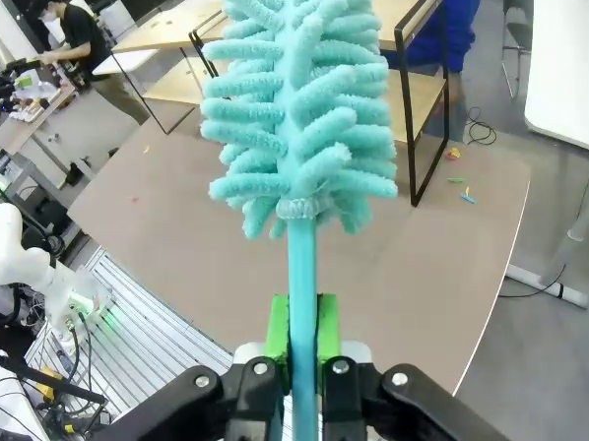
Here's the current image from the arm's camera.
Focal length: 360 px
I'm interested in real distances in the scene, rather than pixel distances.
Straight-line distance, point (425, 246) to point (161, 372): 66.4 centimetres.
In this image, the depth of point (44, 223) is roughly 211.1 centimetres.
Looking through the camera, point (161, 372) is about 76.8 centimetres away.
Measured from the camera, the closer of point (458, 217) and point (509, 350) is point (458, 217).
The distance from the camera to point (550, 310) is 111.7 centimetres.
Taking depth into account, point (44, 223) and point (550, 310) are 298.2 centimetres apart.
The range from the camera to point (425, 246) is 60.5 centimetres.
